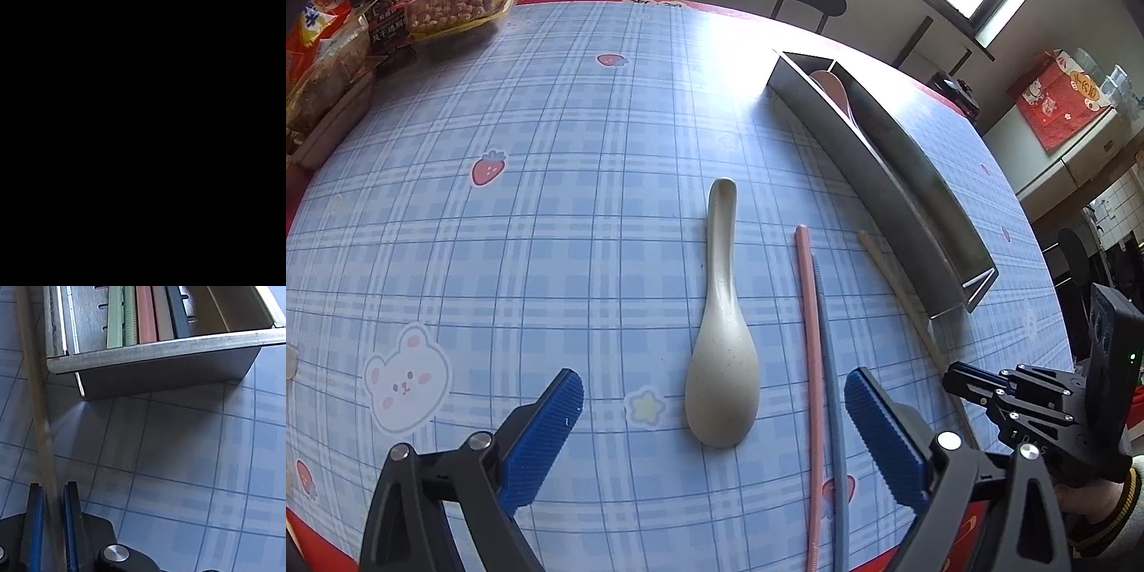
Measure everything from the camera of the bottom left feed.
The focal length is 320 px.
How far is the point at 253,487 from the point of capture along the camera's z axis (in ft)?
0.443

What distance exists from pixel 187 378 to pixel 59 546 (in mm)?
90

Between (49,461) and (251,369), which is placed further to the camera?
(251,369)

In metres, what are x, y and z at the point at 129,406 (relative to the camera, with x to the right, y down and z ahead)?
(-0.006, -0.010, 0.146)

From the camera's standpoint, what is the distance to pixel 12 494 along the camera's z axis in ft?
0.424

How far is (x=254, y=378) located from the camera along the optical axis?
6.05 inches

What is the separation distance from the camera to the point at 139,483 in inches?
5.27

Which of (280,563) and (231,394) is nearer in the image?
(280,563)

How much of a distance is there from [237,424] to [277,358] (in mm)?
48

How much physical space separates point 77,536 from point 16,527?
0.019 metres

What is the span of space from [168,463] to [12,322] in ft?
0.379

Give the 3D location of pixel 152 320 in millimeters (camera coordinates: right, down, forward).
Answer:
(6, -54, 155)

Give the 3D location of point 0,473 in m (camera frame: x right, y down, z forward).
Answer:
(-0.064, 0.021, 0.132)

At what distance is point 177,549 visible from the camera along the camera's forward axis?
12.5 centimetres

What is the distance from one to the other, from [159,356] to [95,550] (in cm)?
6.7

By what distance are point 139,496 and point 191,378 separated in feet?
0.184

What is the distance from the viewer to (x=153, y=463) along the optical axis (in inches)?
5.40

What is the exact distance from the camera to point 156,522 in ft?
0.421

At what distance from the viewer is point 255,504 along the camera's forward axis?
13.2 cm

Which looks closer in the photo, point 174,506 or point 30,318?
point 174,506

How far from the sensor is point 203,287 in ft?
0.568
